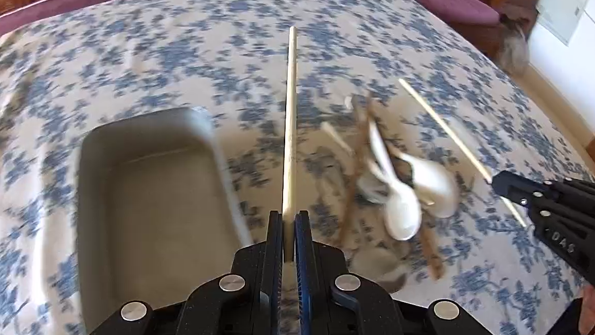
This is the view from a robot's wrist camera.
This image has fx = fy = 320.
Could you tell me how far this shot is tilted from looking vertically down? Approx. 38 degrees
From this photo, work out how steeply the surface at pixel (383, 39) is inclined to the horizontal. Approx. 0 degrees
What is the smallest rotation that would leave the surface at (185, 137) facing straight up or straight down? Approx. 87 degrees
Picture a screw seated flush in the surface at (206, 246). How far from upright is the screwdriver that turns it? Approx. 1 degree
